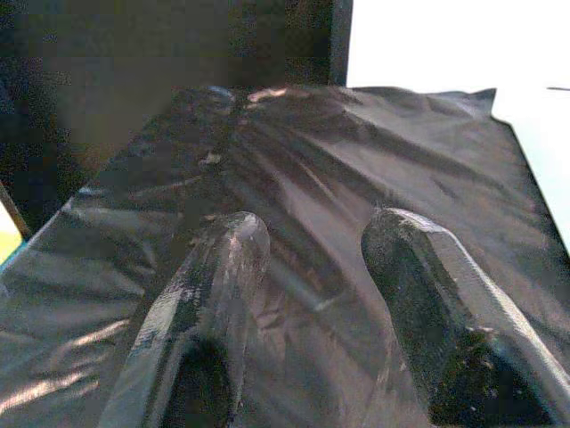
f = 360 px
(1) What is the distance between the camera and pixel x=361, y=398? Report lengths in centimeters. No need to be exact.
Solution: Roughly 19 centimeters
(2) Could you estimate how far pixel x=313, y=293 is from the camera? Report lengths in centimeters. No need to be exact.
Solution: Roughly 25 centimeters
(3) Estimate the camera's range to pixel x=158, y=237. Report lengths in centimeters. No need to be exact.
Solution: Roughly 29 centimeters
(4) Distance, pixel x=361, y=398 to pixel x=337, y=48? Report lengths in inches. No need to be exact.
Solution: Roughly 24 inches
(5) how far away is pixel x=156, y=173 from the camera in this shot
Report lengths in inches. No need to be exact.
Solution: Roughly 14 inches
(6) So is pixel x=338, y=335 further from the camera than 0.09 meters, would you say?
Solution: Yep
